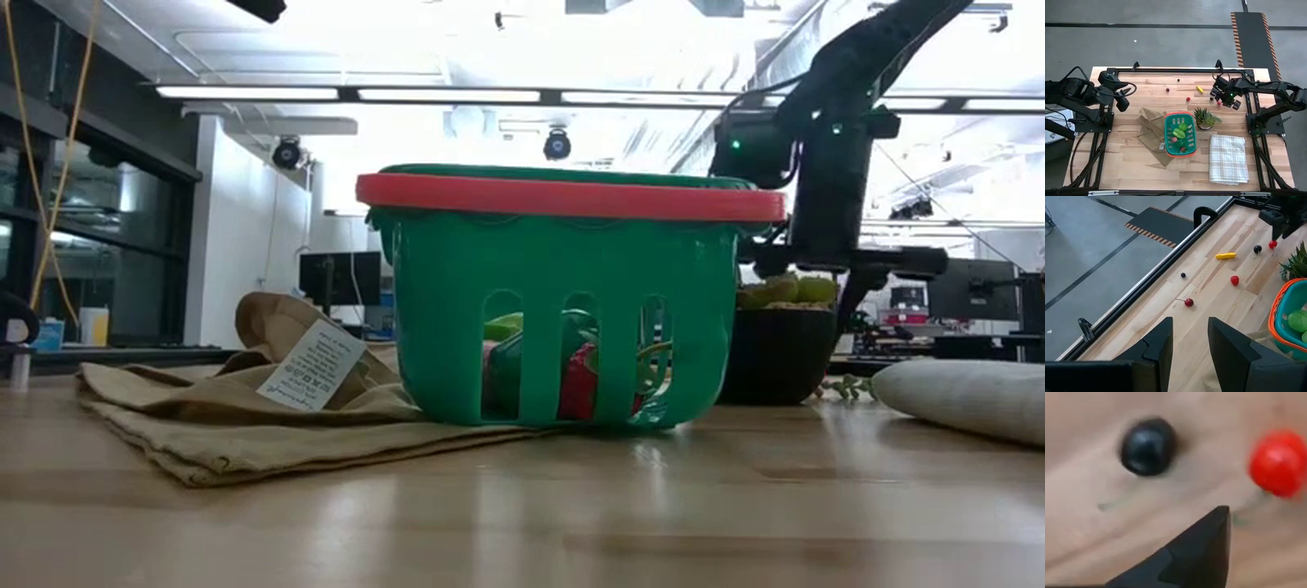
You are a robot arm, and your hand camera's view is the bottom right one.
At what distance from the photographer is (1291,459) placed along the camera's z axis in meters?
0.114

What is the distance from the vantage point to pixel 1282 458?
11.4 cm

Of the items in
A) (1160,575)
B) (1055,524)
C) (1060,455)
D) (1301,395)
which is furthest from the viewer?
(1055,524)

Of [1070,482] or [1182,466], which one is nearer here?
[1182,466]

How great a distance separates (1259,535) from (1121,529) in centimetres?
7.2

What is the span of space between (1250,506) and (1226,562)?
0.054 m

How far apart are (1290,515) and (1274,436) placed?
40 mm

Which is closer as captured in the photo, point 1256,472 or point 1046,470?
point 1256,472

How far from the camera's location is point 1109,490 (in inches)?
6.72

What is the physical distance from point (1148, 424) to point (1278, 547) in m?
0.082

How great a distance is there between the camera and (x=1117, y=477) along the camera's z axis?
0.543ft

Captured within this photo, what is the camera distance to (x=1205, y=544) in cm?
7.7

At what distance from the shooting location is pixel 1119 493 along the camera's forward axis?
0.557 ft

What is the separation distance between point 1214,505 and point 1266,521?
2.6 cm

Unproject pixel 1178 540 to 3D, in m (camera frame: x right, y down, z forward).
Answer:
(0.001, 0.012, 0.081)

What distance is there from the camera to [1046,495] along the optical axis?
0.613 feet

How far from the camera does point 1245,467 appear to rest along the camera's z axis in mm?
138

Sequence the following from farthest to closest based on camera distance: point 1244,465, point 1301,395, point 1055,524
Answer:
point 1055,524
point 1244,465
point 1301,395

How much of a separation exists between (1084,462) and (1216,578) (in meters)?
0.106

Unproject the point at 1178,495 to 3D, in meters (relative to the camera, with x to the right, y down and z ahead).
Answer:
(0.002, 0.003, 0.158)

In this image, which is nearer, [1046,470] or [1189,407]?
[1189,407]

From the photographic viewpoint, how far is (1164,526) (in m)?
0.169

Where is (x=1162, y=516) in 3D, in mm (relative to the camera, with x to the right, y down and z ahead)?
(-6, 13, 166)
